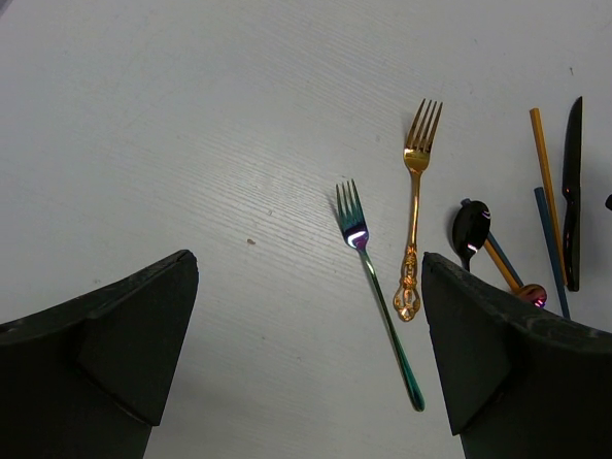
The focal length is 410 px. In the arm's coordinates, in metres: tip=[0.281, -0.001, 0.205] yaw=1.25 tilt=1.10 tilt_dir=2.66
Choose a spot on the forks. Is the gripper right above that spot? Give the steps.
Forks: pixel (414, 212)
Going straight down, the gripper lands at: (249, 278)
Error right in the image ≈ 0.149 m
Error up in the image ≈ 0.061 m
Image right, in the arm's axes = (cos(yaw), sin(yaw)) = (cos(1.25), sin(1.25)) = (0.315, 0.949)
Image up, in the arm's axes = (-sin(yaw), cos(yaw)) = (-0.949, 0.315)
Move = error right * image right + error up * image up = 0.149 * (0.315, 0.949) + 0.061 * (-0.949, 0.315) = (-0.011, 0.161) m
Target = tip + move = (0.281, -0.001) + (-0.011, 0.161) = (0.270, 0.160) m
Length of the move = sqrt((-0.011)^2 + 0.161^2) = 0.161 m
Lined up (within 0.02 m)? 0.161 >= 0.02, so no
